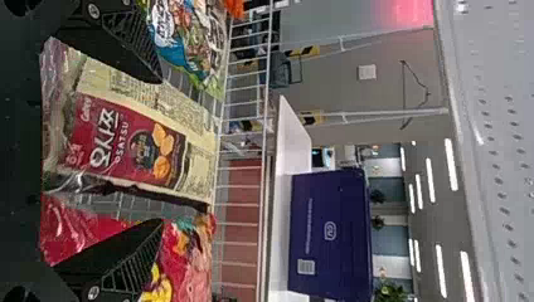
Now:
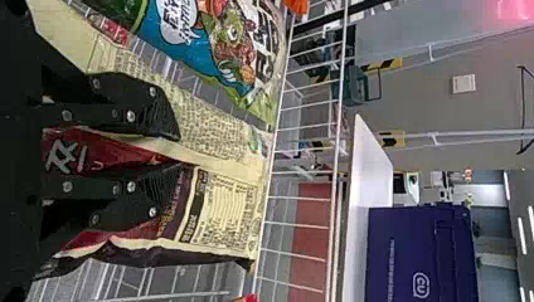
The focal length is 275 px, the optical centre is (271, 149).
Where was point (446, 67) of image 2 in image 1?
[354, 57]
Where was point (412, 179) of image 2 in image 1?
[329, 153]
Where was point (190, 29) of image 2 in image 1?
[171, 37]
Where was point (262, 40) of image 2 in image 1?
[213, 40]
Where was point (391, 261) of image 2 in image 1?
[309, 215]
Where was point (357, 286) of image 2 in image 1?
[283, 238]
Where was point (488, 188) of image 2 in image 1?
[389, 161]
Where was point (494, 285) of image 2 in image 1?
[391, 239]
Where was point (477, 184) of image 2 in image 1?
[382, 158]
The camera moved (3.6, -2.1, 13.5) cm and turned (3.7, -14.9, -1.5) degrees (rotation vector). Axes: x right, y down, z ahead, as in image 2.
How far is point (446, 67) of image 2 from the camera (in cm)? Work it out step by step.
Match in image 1: (354, 57)
Lens distortion: small
With the camera's turn undone = (354, 57) rotated by (-3.7, 14.9, 1.5) degrees = (441, 70)
Parallax in x = 441 − 446 = -5 px, too small to triangulate
Depth ≈ 188.9 cm
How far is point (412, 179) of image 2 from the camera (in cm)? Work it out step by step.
Match in image 1: (329, 153)
Lens distortion: small
With the camera's turn undone = (329, 153) rotated by (-3.7, 14.9, 1.5) degrees = (410, 175)
Parallax in y = 175 − 179 = -4 px, too small to triangulate
Depth ≈ 279.1 cm
